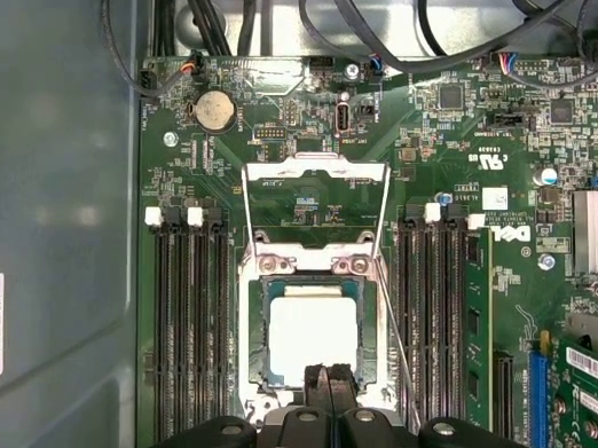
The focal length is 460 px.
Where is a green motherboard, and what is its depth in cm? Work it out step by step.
Position in the image: (402, 197)
Opposite edges: (139, 253), (578, 262)
Apparent span = √((578 - 139)² + (262 - 253)²) = 439 px
Physical span ≈ 22.7 cm
Distance from the camera = focal length × physical span / apparent span = 460 × 22.7 / 439 = 23.8 cm
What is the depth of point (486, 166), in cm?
23.6
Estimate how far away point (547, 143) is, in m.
0.236
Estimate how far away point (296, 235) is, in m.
0.235
